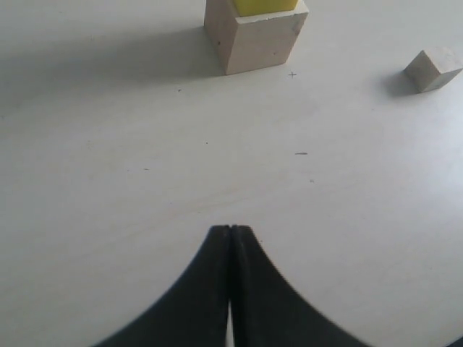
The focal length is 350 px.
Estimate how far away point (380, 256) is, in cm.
34.5
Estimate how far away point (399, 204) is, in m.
0.373
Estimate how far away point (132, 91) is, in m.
0.383
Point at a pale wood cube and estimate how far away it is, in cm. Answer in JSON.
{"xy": [253, 43], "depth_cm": 37.6}
